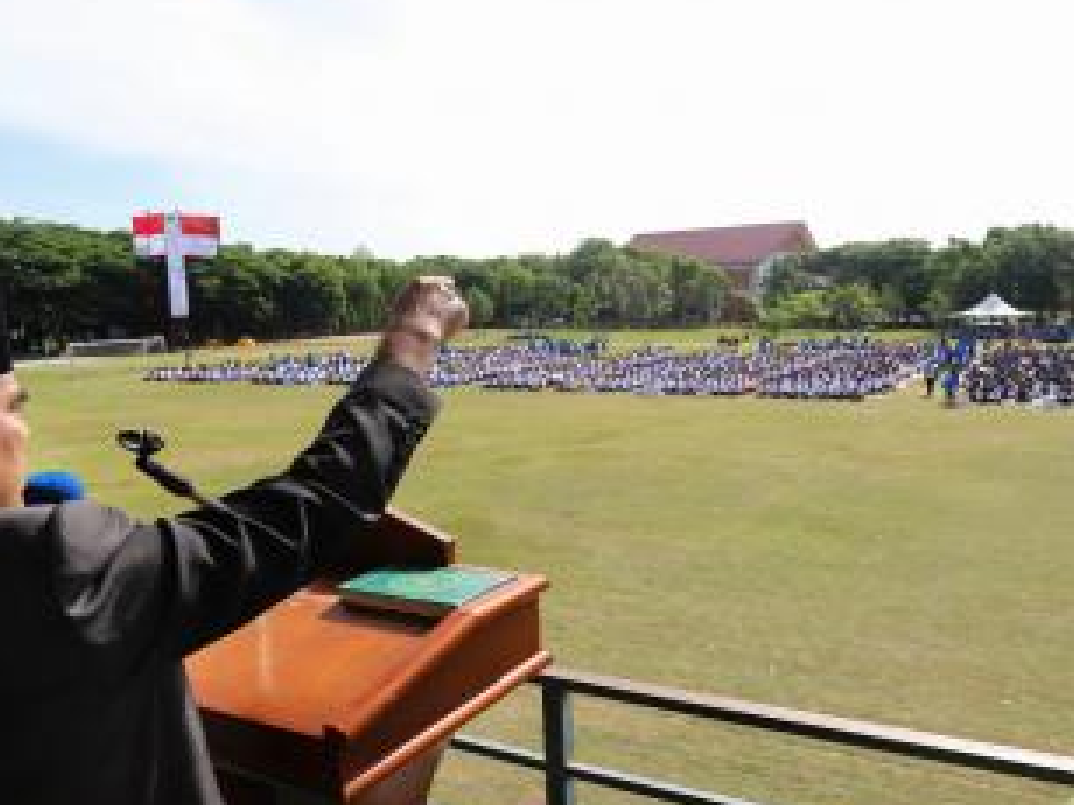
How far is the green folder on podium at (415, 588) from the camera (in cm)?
158.1
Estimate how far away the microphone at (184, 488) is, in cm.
124.7
